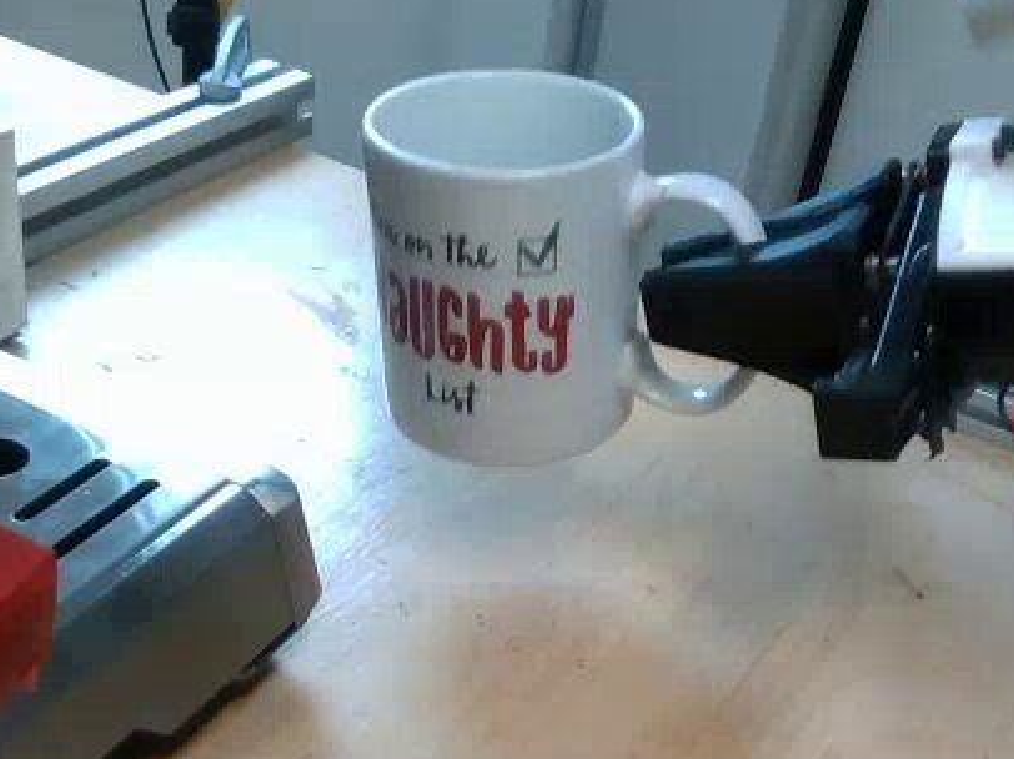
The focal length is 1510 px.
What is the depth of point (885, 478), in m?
0.585
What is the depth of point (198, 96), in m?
0.690
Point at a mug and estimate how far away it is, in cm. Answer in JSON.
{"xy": [518, 200], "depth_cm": 39.8}
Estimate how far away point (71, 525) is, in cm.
38.3
